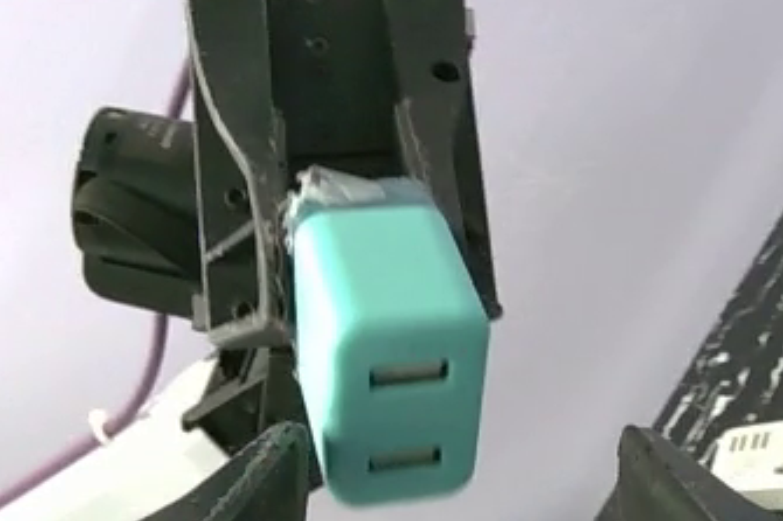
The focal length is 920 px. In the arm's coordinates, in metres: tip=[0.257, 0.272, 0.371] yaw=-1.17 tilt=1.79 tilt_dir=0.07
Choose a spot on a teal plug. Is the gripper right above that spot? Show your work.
Teal plug: pixel (393, 325)
Where the gripper would land: (461, 449)
Offset right in the picture ≈ 0.014 m, ignoring height (the point only appears left of the landing spot because of the viewpoint)
Offset up in the picture ≈ -0.004 m
Picture right, in the arm's axes = (cos(yaw), sin(yaw)) = (cos(-1.17), sin(-1.17)) = (0.390, -0.921)
Picture up, in the arm's axes = (-sin(yaw), cos(yaw)) = (0.921, 0.390)
Move = offset right × picture right + offset up × picture up = 0.014 × (0.390, -0.921) + (-0.004) × (0.921, 0.390) = (0.002, -0.014) m
New position = tip + move = (0.257, 0.272) + (0.002, -0.014) = (0.259, 0.258) m
Distance to move = √(0.002² + (-0.014)²) = 0.014 m
Lined up (within 0.02 m)? 0.014 < 0.02, so yes
